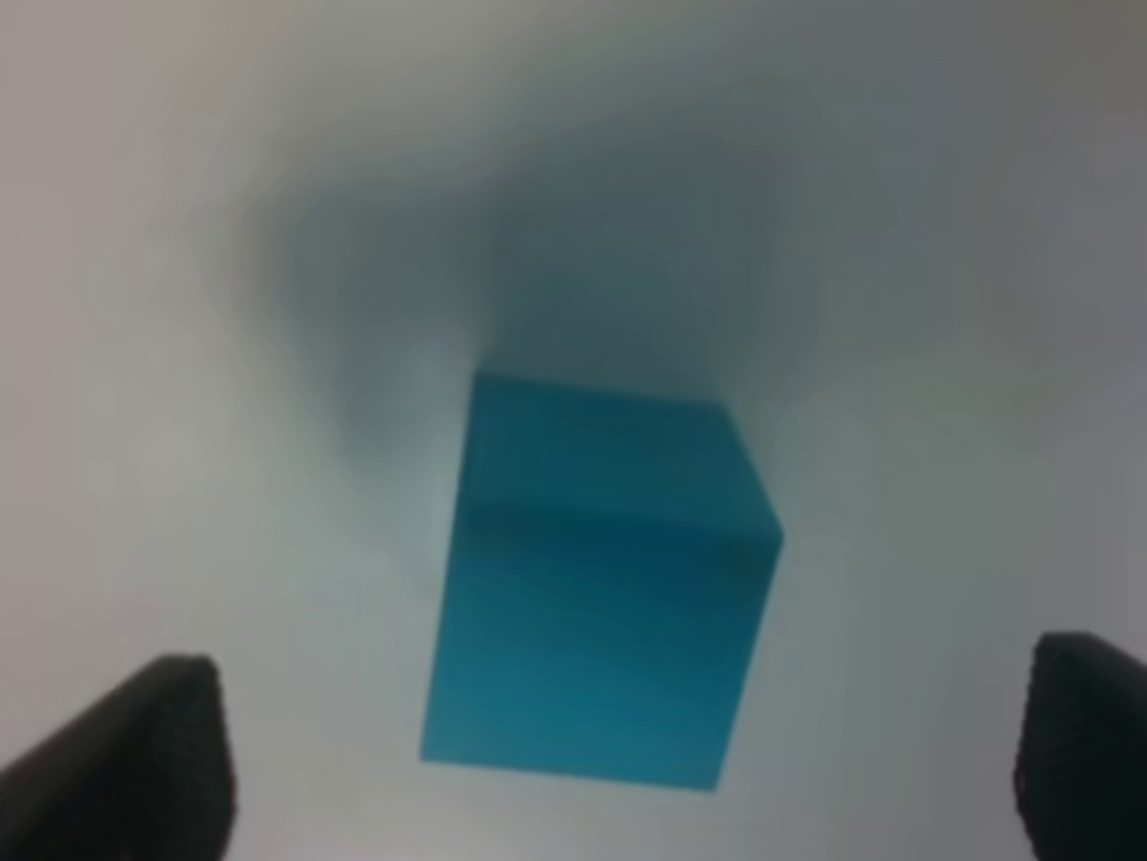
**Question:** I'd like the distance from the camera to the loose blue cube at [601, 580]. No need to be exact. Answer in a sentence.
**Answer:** The camera is separated from the loose blue cube at [601, 580] by 13 centimeters.

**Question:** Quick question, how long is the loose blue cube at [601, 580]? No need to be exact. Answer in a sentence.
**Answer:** The estimated length of the loose blue cube at [601, 580] is 6 centimeters.

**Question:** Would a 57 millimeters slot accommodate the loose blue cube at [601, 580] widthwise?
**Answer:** yes

